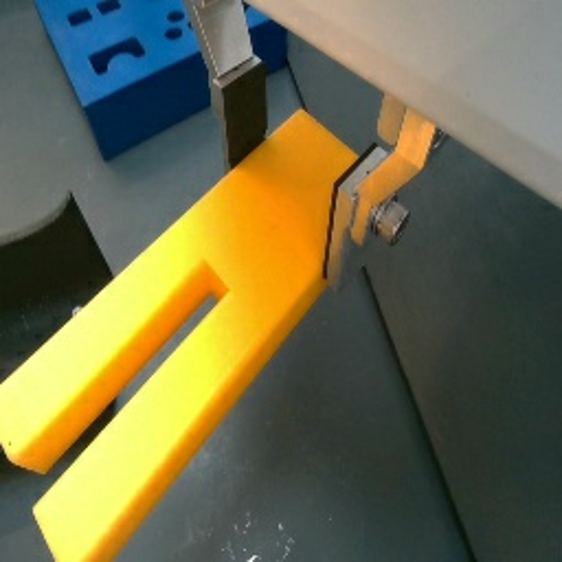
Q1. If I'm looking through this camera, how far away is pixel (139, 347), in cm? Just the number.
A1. 13.1

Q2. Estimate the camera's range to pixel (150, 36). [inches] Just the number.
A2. 13.9

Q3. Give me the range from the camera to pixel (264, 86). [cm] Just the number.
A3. 15.4

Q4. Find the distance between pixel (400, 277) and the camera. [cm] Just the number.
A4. 25.9

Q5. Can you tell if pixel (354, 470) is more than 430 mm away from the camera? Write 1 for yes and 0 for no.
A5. 0

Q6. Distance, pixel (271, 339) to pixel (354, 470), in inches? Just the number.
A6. 5.3

